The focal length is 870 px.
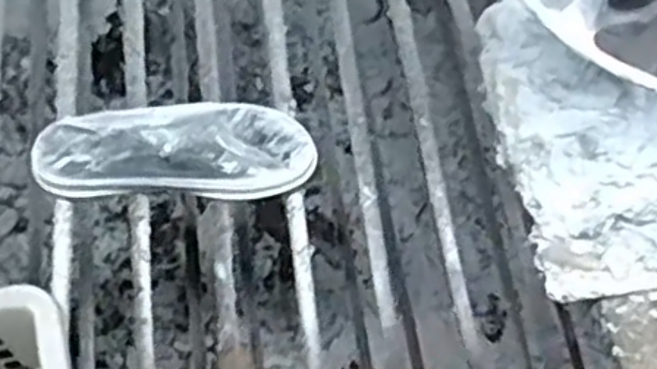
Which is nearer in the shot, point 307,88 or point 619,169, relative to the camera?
point 619,169

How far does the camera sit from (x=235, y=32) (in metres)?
1.44

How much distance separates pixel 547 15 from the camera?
50.2cm

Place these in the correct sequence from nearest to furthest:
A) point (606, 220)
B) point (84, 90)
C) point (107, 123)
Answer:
1. point (606, 220)
2. point (107, 123)
3. point (84, 90)

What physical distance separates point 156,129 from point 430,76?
82.1 cm

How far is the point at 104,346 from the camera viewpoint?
4.362 ft

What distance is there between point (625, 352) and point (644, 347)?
15mm

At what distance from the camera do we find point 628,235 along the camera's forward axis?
66.0cm

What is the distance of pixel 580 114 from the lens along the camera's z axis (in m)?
0.69

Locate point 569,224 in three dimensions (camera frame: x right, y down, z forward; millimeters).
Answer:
(189, 31, 667)

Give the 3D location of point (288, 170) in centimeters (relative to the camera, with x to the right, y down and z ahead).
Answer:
(-3.4, -1.2, 78.0)

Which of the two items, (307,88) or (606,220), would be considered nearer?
(606,220)

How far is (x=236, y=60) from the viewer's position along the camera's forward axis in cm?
144.1

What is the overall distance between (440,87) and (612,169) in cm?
87.4

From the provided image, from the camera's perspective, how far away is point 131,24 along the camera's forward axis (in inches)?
34.94

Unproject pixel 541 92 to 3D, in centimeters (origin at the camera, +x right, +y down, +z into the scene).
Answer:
(17.6, -7.6, 70.9)

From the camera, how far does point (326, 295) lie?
1382mm

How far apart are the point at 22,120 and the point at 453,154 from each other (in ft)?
2.21

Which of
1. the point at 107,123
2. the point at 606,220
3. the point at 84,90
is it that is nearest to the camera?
the point at 606,220

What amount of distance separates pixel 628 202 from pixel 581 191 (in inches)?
1.48

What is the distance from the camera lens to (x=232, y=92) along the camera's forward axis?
1.43 meters

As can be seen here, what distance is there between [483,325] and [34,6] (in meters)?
0.83
